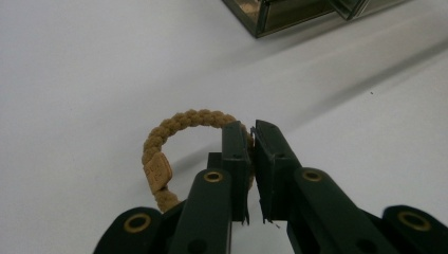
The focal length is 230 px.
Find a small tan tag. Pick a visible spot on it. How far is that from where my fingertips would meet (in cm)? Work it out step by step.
Where the fingertips would meet: pixel (244, 140), depth ≈ 11.2 cm
Small tan tag: pixel (157, 167), depth ≈ 9.1 cm
Ahead = object depth - fingertip depth = 9.1 - 11.2 = -2.1 cm
Right of the fingertips ≈ -3.7 cm
Down from the fingertips ≈ 1.0 cm
Straight-line distance = √(ahead² + right² + down²) = √((-2.1)² + (-3.7)² + 1.0²) = 4.4 cm
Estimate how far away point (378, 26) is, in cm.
23.1
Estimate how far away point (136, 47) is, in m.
0.20
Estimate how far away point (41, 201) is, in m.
0.13
